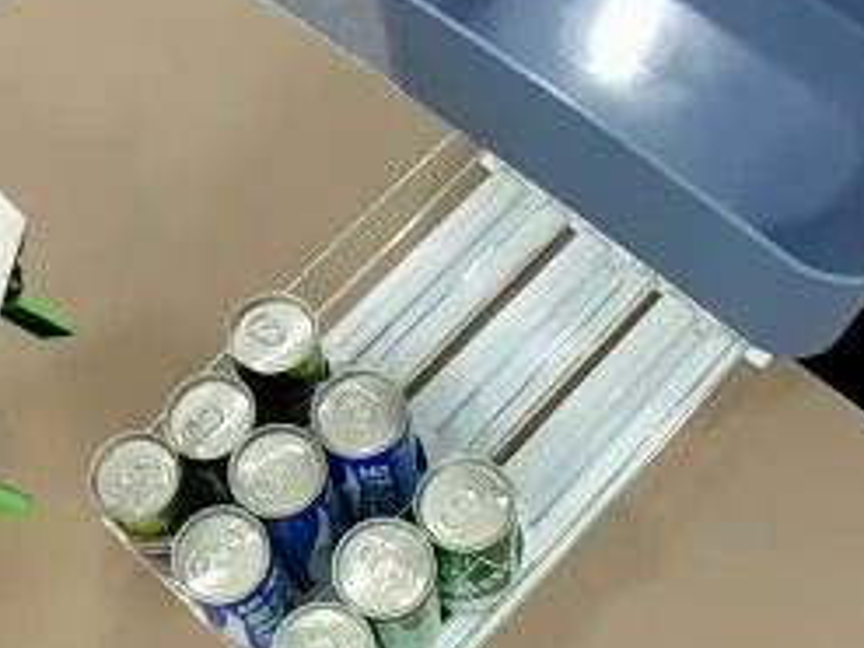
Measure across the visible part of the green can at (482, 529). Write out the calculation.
Actual size ≈ 4.4 cm
Opposite edges: (435, 543), (519, 519)
Apparent size = √((519 − 435)² + (543 − 519)²) = 87 px
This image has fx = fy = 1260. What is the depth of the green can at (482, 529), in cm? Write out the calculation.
Depth = focal length × actual size ÷ apparent size = 1260 × 4.4 ÷ 87 = 63.7 cm
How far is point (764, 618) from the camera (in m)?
0.74
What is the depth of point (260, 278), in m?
0.86
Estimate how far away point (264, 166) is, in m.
0.90
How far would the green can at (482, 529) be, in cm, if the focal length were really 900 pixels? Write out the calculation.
Depth = focal length × actual size ÷ apparent size = 900 × 4.4 ÷ 87 = 45.5 cm
